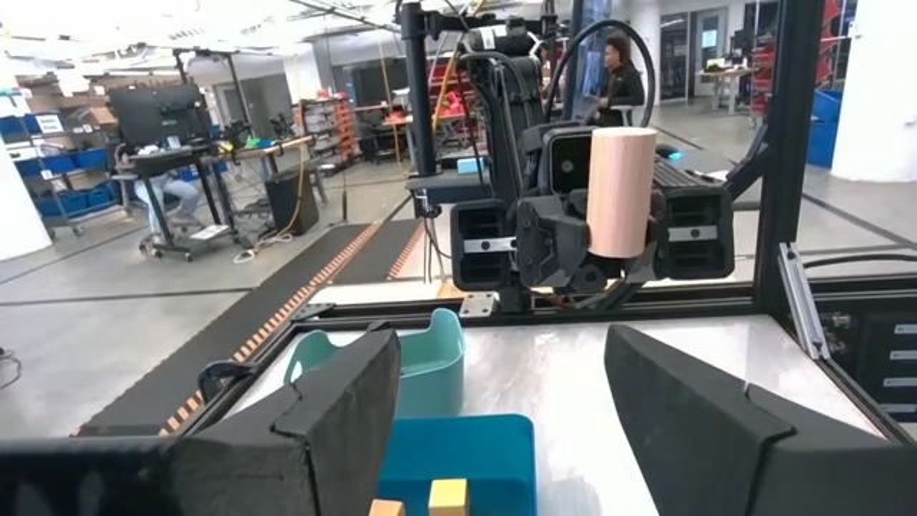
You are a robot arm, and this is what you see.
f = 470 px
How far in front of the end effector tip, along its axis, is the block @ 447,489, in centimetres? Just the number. 21.3
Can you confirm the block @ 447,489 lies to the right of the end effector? No
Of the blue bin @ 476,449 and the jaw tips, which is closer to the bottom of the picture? The blue bin @ 476,449
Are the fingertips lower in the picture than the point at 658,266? Yes
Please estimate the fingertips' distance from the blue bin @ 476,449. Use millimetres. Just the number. 370
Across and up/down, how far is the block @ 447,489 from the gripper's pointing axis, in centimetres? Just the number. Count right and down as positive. -2.4, 26.6
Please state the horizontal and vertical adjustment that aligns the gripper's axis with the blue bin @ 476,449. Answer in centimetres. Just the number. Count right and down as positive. 0.2, 26.4
